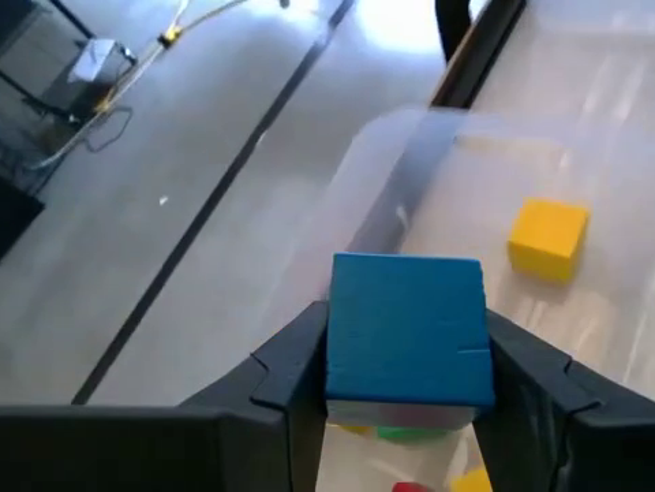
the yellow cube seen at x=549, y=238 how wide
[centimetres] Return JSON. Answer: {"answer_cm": 3}
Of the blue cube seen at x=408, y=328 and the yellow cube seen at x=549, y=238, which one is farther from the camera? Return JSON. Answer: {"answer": "yellow cube"}
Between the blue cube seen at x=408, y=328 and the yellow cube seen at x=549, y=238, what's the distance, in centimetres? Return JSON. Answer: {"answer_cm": 15}
